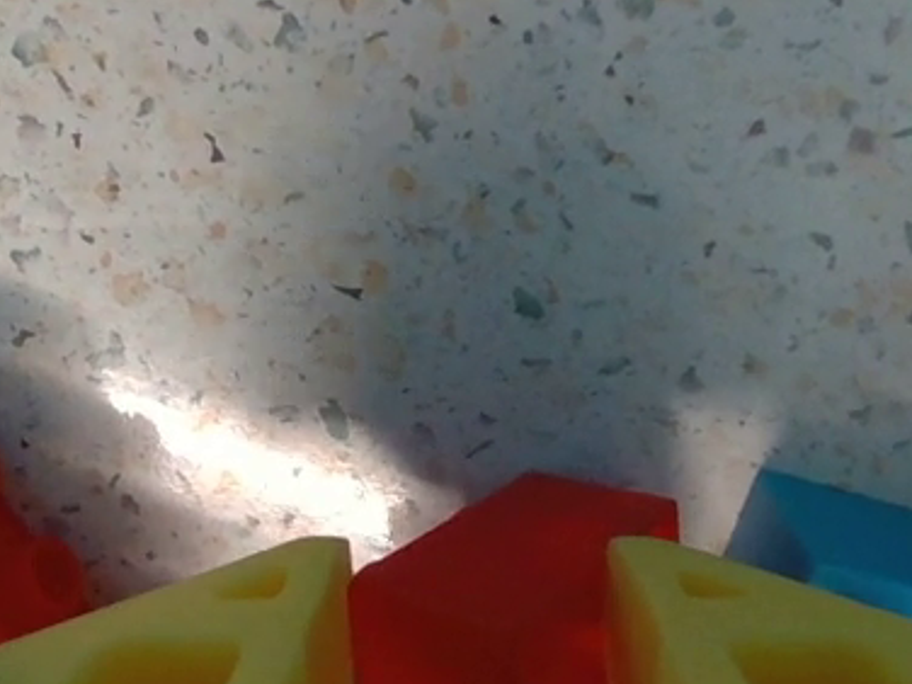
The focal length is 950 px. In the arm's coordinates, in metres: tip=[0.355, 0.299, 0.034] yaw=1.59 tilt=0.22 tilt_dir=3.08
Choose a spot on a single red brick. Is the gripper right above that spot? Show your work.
Single red brick: pixel (505, 670)
Spot straight below the gripper: (478, 583)
Gap right in the image: about 0.002 m
Gap up in the image: about -0.003 m
Image right, in the arm's axes = (cos(yaw), sin(yaw)) = (cos(1.59), sin(1.59)) = (-0.019, 1.000)
Image up, in the arm's axes = (-sin(yaw), cos(yaw)) = (-1.000, -0.019)
Move = gap right * image right + gap up * image up = 0.002 * (-0.019, 1.000) + (-0.003) * (-1.000, -0.019) = (0.003, 0.002) m
New position = tip + move = (0.355, 0.299) + (0.003, 0.002) = (0.358, 0.301) m
Length of the move = sqrt(0.003^2 + 0.002^2) = 0.004 m
Lined up (within 0.02 m)? 0.004 < 0.02, so yes
